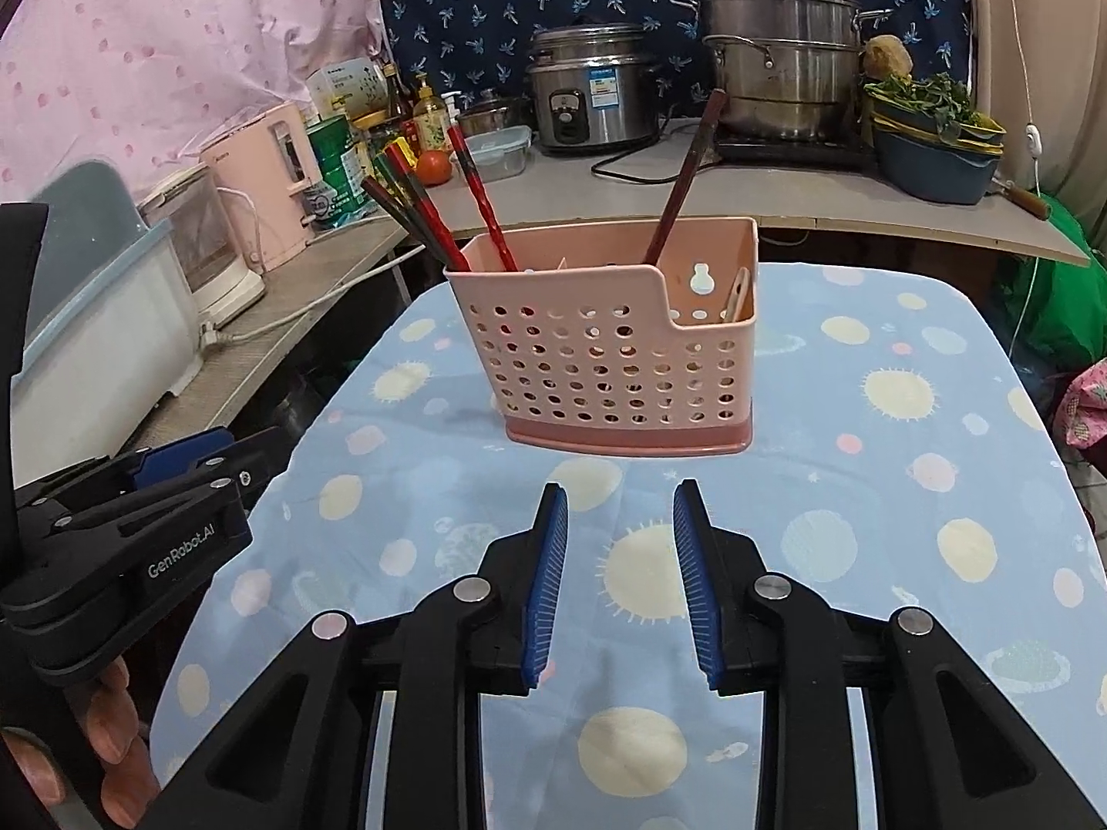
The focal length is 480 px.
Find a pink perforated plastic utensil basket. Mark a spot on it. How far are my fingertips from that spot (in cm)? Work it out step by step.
Where the fingertips would meet: at (623, 512), depth ≈ 12.9 cm
Pink perforated plastic utensil basket: at (606, 354), depth ≈ 28.6 cm
Ahead = object depth − fingertip depth = 28.6 − 12.9 = 15.7 cm
Right of the fingertips ≈ -0.9 cm
Down from the fingertips ≈ -5.2 cm
Straight-line distance = √(ahead² + right² + down²) = √(15.7² + (-0.9)² + (-5.2)²) = 16.6 cm
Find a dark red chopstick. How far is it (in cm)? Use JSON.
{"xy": [455, 136], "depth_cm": 28.0}
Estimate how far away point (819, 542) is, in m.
0.259
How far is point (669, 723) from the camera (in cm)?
19.5
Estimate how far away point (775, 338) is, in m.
0.415
